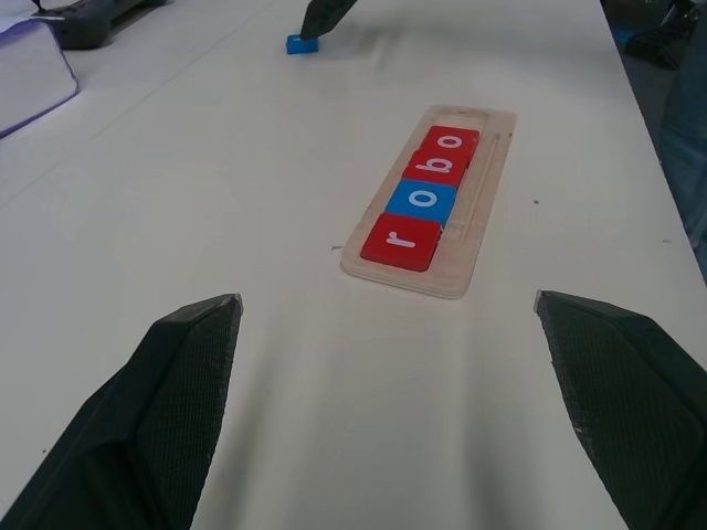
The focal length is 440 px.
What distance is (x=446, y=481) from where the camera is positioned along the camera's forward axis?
163 mm

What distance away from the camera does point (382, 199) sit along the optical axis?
0.28 meters

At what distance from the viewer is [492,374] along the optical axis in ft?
0.64

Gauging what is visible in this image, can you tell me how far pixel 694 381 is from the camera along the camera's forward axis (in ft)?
0.21

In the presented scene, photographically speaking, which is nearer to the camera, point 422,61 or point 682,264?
point 682,264

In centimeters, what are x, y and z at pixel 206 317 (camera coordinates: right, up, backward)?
(-2.8, -1.0, -8.3)

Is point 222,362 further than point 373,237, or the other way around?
point 373,237

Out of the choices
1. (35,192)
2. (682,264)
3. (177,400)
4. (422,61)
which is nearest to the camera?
(177,400)

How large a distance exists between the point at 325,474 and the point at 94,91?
1.508ft

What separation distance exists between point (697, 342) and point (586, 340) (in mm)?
162

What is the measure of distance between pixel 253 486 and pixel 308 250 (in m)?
0.13

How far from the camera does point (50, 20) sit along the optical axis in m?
0.47

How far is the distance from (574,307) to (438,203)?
0.18 m

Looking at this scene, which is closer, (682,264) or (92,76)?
(682,264)

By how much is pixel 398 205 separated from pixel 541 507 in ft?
0.56

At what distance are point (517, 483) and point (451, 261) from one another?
0.378 feet

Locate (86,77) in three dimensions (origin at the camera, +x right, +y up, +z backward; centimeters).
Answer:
(-28.8, 20.7, -47.0)

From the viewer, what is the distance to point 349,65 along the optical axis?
1.429ft

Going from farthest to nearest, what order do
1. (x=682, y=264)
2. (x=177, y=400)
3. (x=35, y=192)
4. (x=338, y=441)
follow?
1. (x=35, y=192)
2. (x=682, y=264)
3. (x=338, y=441)
4. (x=177, y=400)

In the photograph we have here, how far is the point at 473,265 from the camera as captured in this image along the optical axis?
23.8 centimetres

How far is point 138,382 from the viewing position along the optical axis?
65 mm

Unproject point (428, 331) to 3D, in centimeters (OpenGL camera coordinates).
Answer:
(3.7, -3.1, -21.2)

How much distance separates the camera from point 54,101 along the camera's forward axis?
41.8cm
